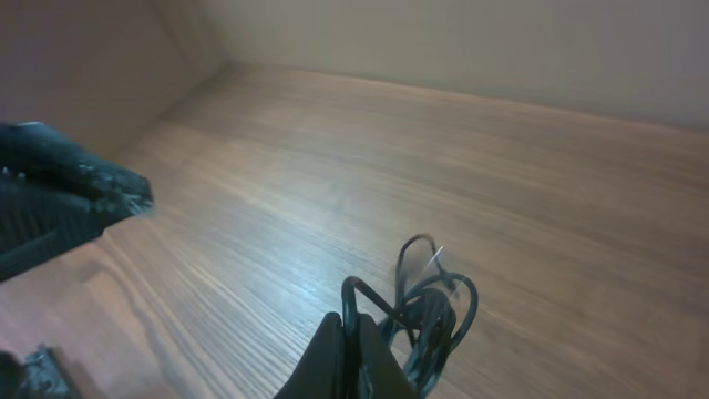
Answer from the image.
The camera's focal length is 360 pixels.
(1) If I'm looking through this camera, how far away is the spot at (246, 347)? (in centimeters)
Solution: 45.7
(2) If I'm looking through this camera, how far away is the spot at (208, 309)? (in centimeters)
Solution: 51.0
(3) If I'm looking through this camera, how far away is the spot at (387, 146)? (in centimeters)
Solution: 63.4
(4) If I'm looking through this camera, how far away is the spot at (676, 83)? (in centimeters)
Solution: 48.1
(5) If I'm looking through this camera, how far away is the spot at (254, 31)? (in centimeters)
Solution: 90.7
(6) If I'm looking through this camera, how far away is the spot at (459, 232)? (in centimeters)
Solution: 48.6
